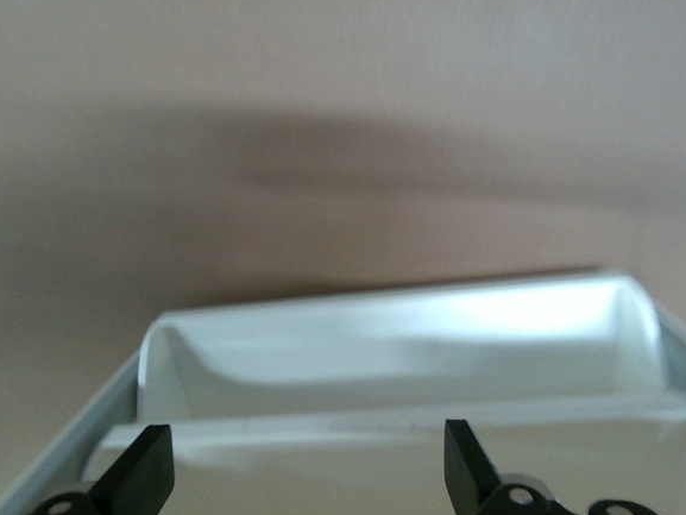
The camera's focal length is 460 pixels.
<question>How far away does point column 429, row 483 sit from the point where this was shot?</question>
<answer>Roughly 188 mm.</answer>
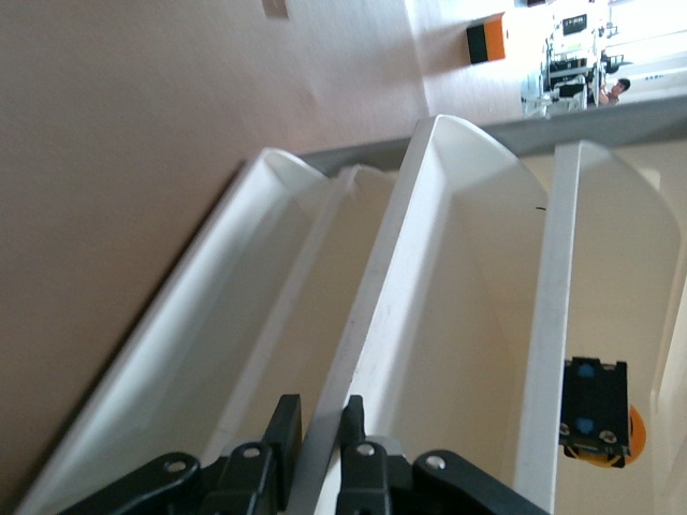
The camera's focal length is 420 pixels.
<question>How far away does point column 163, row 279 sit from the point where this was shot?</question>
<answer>Roughly 258 mm.</answer>
